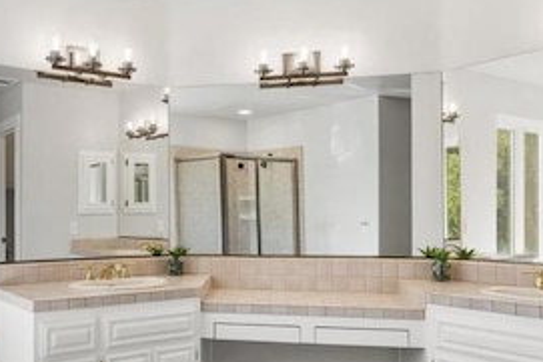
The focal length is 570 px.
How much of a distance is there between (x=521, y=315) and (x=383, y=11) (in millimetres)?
1842

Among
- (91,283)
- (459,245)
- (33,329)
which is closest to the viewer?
(33,329)

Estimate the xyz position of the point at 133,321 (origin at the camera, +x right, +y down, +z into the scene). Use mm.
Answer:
(-659, 670, 2585)

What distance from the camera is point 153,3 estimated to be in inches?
136

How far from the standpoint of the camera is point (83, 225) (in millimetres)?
3050

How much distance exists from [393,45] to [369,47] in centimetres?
13

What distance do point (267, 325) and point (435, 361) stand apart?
2.57ft

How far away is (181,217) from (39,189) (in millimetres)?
896

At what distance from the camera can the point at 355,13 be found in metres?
3.58

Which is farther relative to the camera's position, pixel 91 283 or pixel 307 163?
pixel 307 163

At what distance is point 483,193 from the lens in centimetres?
339

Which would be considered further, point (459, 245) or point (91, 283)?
point (459, 245)

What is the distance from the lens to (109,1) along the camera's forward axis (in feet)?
10.6

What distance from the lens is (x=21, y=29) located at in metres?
2.87

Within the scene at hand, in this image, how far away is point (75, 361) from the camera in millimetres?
2370

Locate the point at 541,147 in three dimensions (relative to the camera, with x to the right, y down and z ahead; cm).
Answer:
(127, -15, 325)

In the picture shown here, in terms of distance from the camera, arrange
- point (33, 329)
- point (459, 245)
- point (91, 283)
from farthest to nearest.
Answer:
point (459, 245) → point (91, 283) → point (33, 329)

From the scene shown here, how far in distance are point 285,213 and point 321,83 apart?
0.78 meters

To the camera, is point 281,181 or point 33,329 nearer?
point 33,329

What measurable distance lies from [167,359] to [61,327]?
1.98 ft

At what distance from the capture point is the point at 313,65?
3521mm

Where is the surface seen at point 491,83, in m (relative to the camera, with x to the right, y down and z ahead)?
(1.10, -0.50, 3.41)

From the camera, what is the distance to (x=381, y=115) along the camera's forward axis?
3540 millimetres
